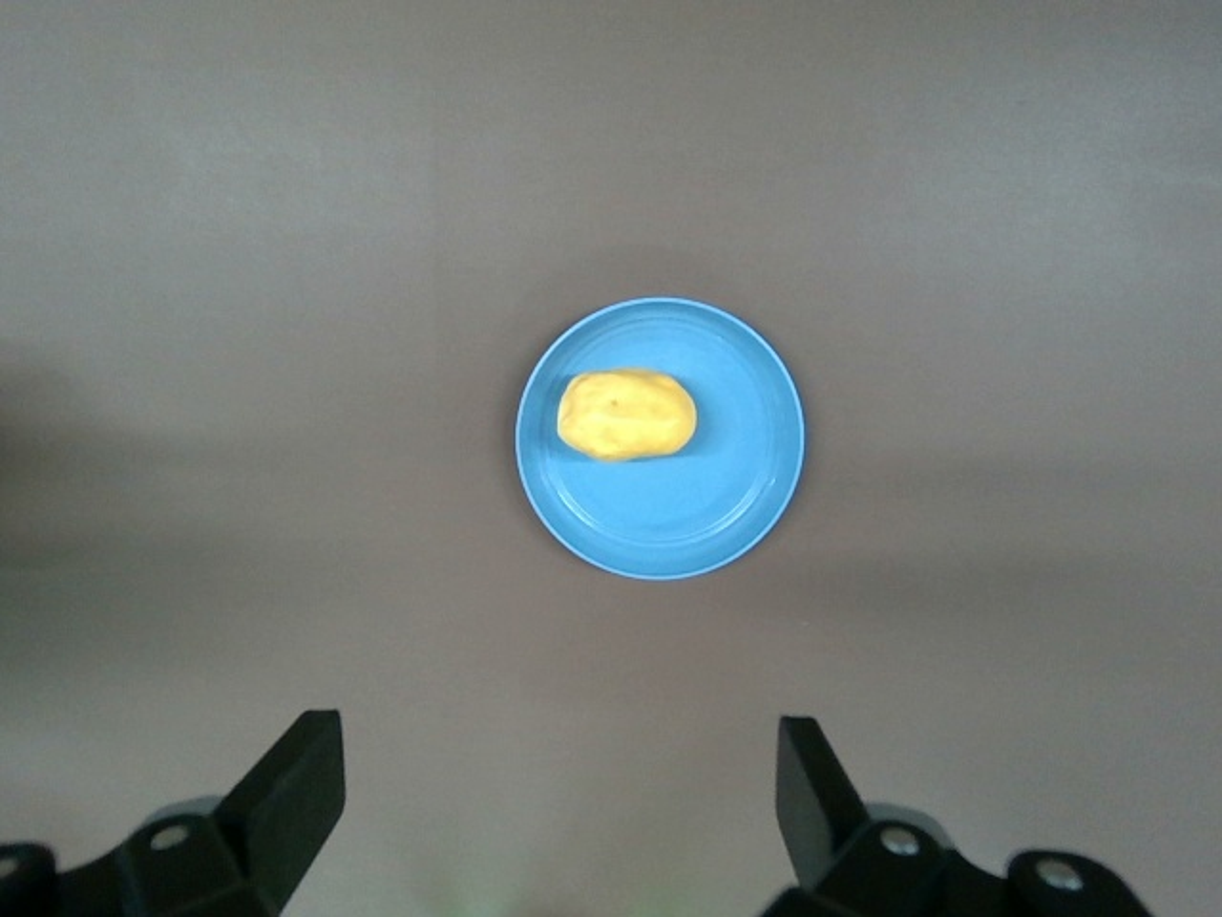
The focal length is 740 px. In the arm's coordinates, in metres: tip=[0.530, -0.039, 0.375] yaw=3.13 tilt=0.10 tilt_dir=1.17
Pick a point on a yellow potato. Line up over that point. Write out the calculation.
Yellow potato: at (617, 415)
Spot straight below the gripper: (612, 451)
Gap right in the picture ~ 0.004 m
Gap up in the picture ~ 0.023 m
Picture right, in the arm's axes = (cos(yaw), sin(yaw)) = (cos(3.13), sin(3.13)) = (-1.000, 0.012)
Picture up, in the arm's axes = (-sin(yaw), cos(yaw)) = (-0.012, -1.000)
Move = gap right * picture right + gap up * picture up = 0.004 * (-1.000, 0.012) + 0.023 * (-0.012, -1.000) = (-0.004, -0.023) m
Target = tip + move = (0.530, -0.039) + (-0.004, -0.023) = (0.526, -0.062) m
Length of the move = sqrt((-0.004)**2 + (-0.023)**2) = 0.023 m
Lined up to begin with (within 0.02 m)? 0.023 >= 0.02, so no
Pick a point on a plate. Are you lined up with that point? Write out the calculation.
Plate: at (673, 516)
Spot straight below the gripper: (612, 451)
Gap right in the picture ~ 0.042 m
Gap up in the picture ~ -0.061 m
Picture right, in the arm's axes = (cos(yaw), sin(yaw)) = (cos(3.13), sin(3.13)) = (-1.000, 0.012)
Picture up, in the arm's axes = (-sin(yaw), cos(yaw)) = (-0.012, -1.000)
Move = gap right * picture right + gap up * picture up = 0.042 * (-1.000, 0.012) + (-0.061) * (-0.012, -1.000) = (-0.041, 0.062) m
Target = tip + move = (0.530, -0.039) + (-0.041, 0.062) = (0.489, 0.023) m
Length of the move = sqrt((-0.041)**2 + 0.062**2) = 0.074 m
Lined up (within 0.02 m)? 0.074 >= 0.02, so no
